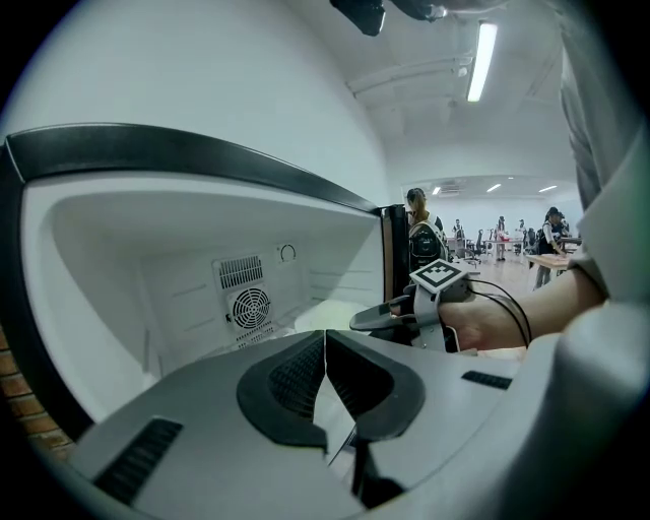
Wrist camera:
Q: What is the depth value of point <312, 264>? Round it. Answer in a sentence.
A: The distance from the camera to point <312, 264> is 40 cm.
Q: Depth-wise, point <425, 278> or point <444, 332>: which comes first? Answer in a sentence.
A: For point <425, 278> versus point <444, 332>, closer to the camera is point <444, 332>.
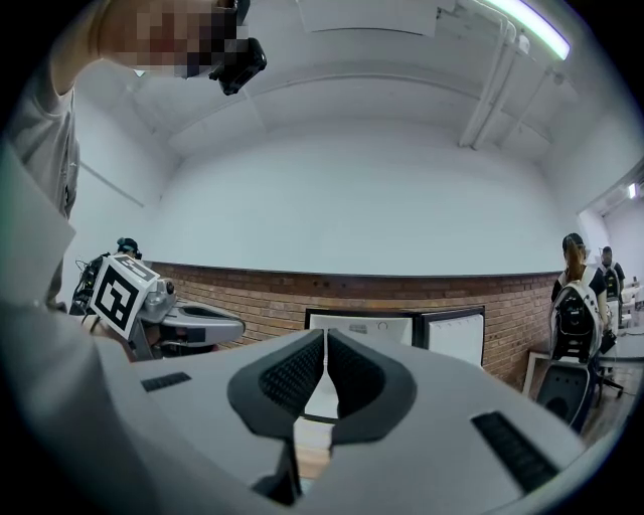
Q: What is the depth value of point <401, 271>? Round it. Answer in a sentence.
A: The distance from the camera to point <401, 271> is 81 cm.
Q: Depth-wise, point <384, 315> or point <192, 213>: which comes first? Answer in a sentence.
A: For point <384, 315> versus point <192, 213>, closer to the camera is point <384, 315>.
